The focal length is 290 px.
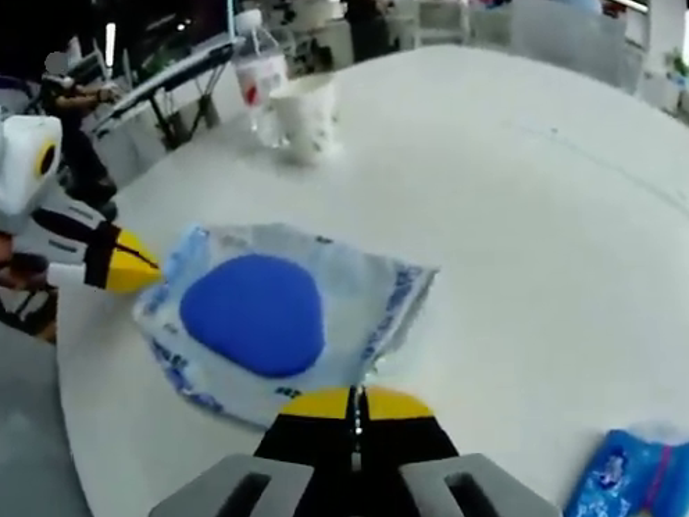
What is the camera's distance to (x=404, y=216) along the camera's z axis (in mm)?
217

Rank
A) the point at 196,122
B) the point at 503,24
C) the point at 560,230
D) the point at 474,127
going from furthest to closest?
the point at 503,24 > the point at 196,122 > the point at 474,127 > the point at 560,230

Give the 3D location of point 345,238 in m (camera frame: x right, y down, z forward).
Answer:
(0.001, -0.015, 0.213)

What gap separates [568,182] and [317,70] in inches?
186.55

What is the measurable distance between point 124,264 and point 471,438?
0.244 metres

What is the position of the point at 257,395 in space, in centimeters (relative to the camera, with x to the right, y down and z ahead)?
(-4.6, 7.2, 13.8)

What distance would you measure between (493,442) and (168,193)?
16.35 inches

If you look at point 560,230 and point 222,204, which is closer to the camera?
point 560,230

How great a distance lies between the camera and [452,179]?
23.8 cm

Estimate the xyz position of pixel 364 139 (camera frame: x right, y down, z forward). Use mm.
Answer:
(22, -134, 314)

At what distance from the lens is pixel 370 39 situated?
2.672m

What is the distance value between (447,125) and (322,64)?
4.556m

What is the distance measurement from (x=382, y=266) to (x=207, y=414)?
0.138 meters

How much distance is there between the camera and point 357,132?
330mm

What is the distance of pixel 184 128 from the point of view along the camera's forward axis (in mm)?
1448

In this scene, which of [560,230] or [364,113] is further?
[364,113]

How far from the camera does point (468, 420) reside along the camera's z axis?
0.117 meters

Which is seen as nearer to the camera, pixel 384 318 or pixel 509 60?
pixel 384 318

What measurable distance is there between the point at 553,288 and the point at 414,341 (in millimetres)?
97

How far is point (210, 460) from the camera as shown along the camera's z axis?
12.1 centimetres

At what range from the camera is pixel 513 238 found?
18.4 cm

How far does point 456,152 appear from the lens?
0.879ft

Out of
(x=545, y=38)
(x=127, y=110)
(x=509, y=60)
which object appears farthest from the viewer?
(x=545, y=38)
